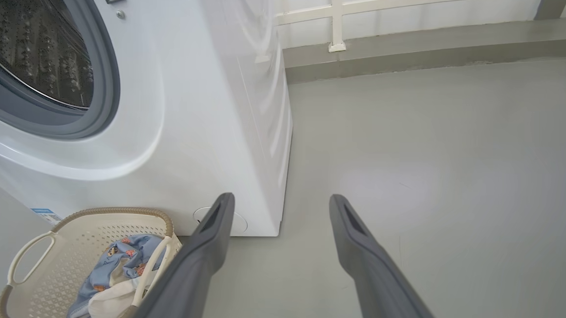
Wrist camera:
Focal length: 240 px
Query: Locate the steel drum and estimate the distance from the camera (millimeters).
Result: 24,45, 436 mm
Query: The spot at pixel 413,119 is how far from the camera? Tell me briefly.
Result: The spot at pixel 413,119 appears at a camera distance of 708 mm.
